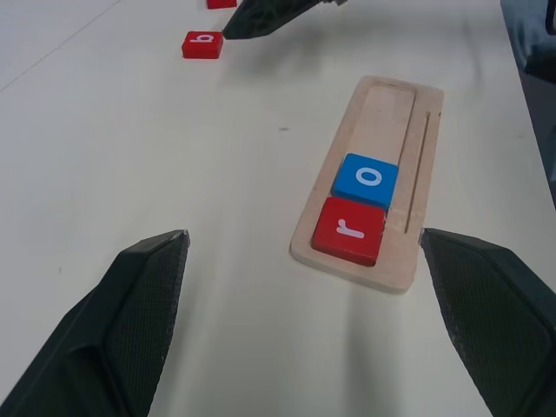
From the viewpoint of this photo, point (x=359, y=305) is 6 inches away.
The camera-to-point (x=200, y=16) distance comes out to 12 inches.
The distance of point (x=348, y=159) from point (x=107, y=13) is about 12 inches.
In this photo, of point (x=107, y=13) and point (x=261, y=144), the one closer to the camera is point (x=261, y=144).
